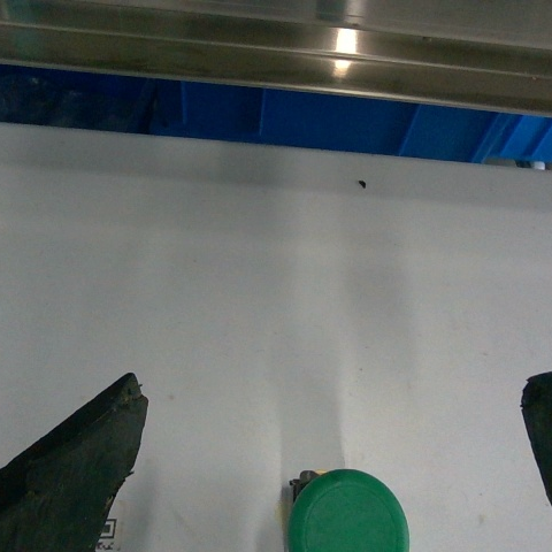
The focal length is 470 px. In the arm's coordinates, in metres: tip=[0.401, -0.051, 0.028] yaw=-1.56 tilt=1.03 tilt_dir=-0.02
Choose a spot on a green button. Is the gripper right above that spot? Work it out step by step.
Green button: pixel (346, 511)
Spot straight below the gripper: (297, 469)
Offset right in the image ≈ 0.010 m
Offset up in the image ≈ -0.021 m
Image right, in the arm's axes = (cos(yaw), sin(yaw)) = (cos(-1.56), sin(-1.56)) = (0.011, -1.000)
Image up, in the arm's axes = (-sin(yaw), cos(yaw)) = (1.000, 0.011)
Move = offset right × image right + offset up × image up = 0.010 × (0.011, -1.000) + (-0.021) × (1.000, 0.011) = (-0.021, -0.010) m
New position = tip + move = (0.401, -0.051) + (-0.021, -0.010) = (0.380, -0.061) m
Length of the move = √((-0.021)² + (-0.010)²) = 0.023 m
Lined up (within 0.02 m)? 0.023 ≥ 0.02, so no
